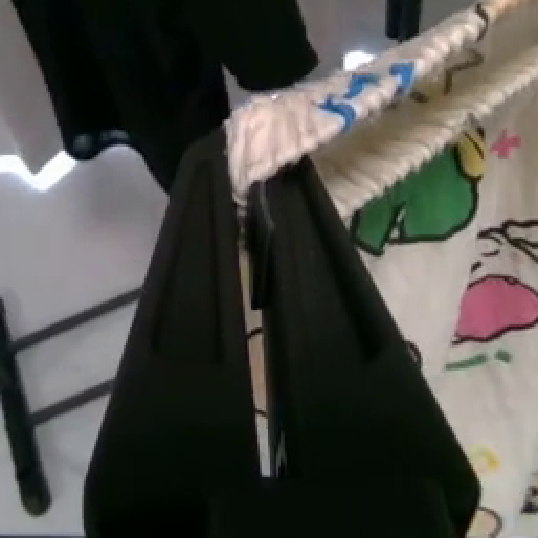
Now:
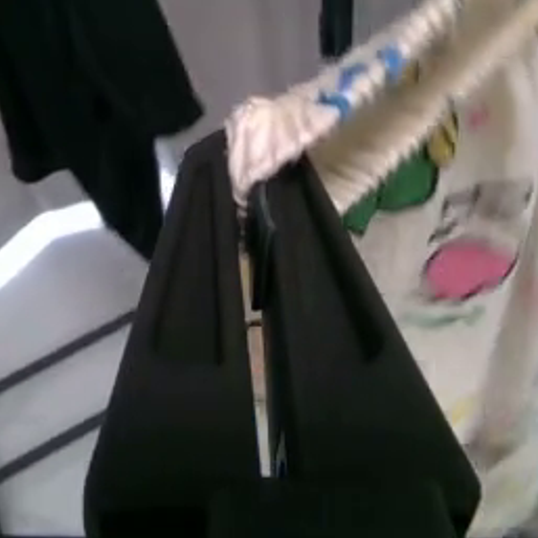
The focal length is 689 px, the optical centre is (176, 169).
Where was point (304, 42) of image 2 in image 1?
[370, 14]
